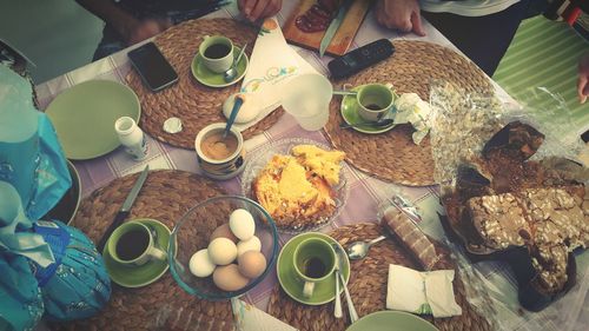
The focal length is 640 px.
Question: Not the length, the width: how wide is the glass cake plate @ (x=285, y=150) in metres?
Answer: ~0.22 m.

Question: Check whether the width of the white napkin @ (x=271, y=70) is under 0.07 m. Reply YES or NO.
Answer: NO.

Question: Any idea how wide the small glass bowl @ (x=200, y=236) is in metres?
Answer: ~0.21 m.

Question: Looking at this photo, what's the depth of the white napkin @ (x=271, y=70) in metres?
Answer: ~1.42 m.

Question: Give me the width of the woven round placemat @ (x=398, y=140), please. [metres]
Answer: ~0.32 m.

